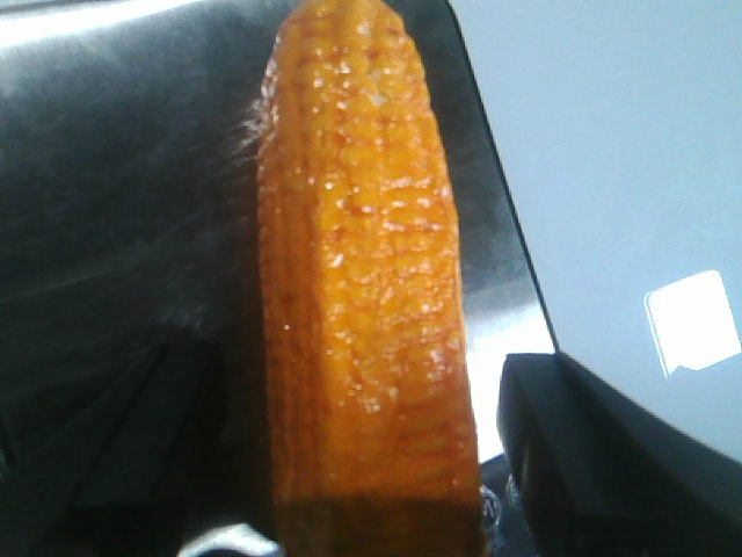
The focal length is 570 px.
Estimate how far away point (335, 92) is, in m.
0.108
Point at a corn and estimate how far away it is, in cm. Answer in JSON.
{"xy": [375, 440], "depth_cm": 10.0}
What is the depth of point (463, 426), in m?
0.105
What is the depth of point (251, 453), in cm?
13.1
